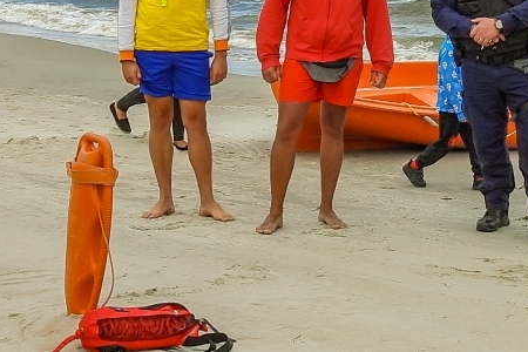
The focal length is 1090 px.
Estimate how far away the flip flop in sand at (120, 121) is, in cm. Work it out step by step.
Edges: (109, 105), (129, 133)
Physical span ≈ 27.0 cm
Span in the image = √((129 − 109)² + (133 − 105)²) = 34 px
Depth = focal length × physical span / span in the image = 1090 × 27.0 / 34 = 865.6 cm
